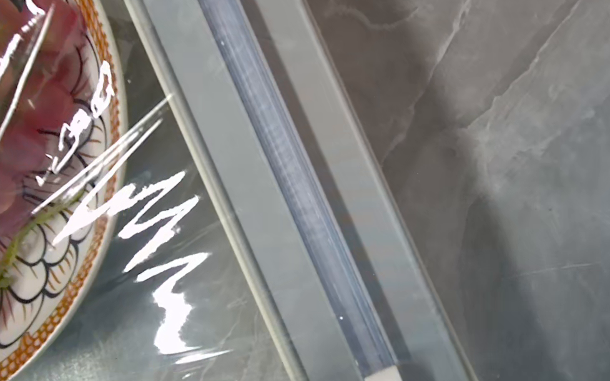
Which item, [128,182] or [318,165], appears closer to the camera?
[318,165]

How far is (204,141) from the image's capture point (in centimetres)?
13.4

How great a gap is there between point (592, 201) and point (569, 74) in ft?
0.18

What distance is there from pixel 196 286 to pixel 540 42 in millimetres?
188

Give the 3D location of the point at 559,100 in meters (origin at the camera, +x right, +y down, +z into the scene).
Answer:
(0.116, -0.037, 0.190)

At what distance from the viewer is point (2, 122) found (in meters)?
0.16

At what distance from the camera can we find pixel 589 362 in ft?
0.58

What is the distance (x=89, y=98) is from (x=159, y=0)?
0.07 m

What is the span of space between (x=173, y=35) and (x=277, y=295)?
8.1cm

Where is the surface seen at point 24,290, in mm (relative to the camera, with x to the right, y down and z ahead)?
(-113, 38, 174)

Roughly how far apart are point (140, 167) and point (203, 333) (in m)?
0.08

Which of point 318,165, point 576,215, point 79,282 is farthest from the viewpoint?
point 576,215

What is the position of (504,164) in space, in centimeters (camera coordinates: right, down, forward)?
(9.1, -1.0, 18.8)

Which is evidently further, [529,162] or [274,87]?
[529,162]

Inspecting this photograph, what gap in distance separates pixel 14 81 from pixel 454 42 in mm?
177

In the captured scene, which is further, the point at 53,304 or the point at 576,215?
the point at 576,215

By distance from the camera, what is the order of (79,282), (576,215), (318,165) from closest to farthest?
(318,165), (79,282), (576,215)

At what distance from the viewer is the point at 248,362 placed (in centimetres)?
18.6

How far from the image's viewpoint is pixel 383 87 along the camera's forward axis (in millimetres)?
195

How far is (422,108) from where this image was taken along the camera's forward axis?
193 mm

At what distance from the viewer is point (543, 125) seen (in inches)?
7.45

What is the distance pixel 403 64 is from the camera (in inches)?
7.69

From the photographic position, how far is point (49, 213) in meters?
0.18
